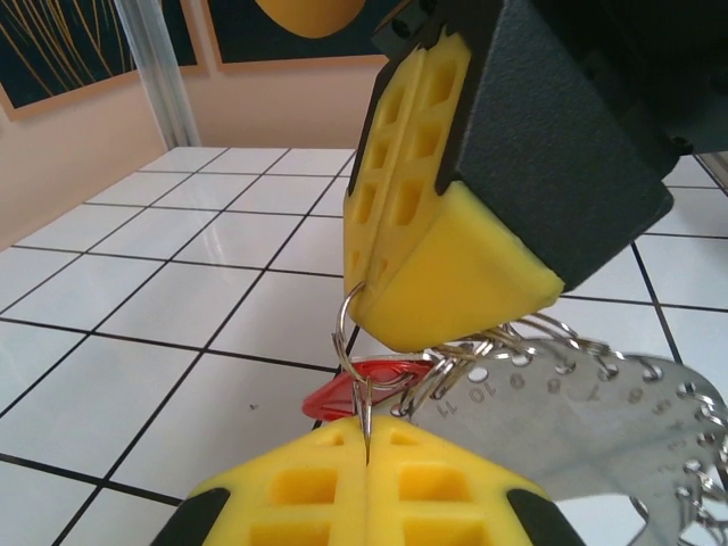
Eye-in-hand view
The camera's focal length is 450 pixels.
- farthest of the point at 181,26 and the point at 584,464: The point at 181,26.
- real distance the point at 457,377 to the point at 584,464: 4.5 cm.
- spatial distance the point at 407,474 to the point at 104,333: 33.5 cm.
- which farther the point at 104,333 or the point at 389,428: The point at 104,333.
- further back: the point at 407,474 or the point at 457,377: The point at 457,377.
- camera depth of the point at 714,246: 36.0 cm.
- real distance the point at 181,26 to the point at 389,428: 74.0 cm.
